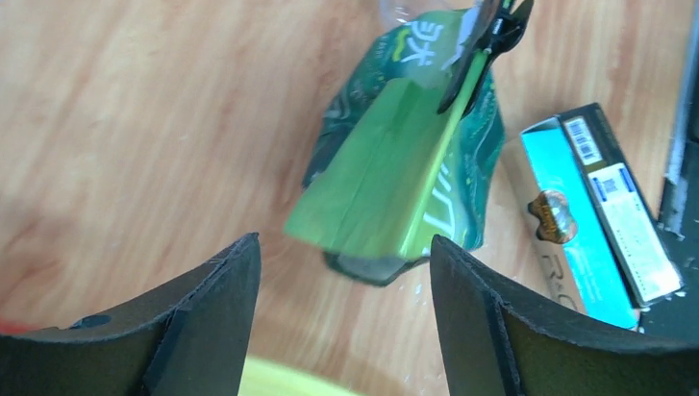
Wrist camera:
Input: The black clip near (483, 39) or point (550, 67), which one's closer?
Output: the black clip near (483, 39)
Input: how far away is the bag near (405, 166) from the camera in this shot
Output: 23.1 cm
Input: is point (336, 117) more distant from the lens than point (40, 112)
Output: nope
Input: What's the camera-distance offset of point (381, 105) beyond point (212, 282)?
Output: 17.7 cm
Input: Tell me the distance from the viewpoint to point (47, 79).
Output: 40.2 cm
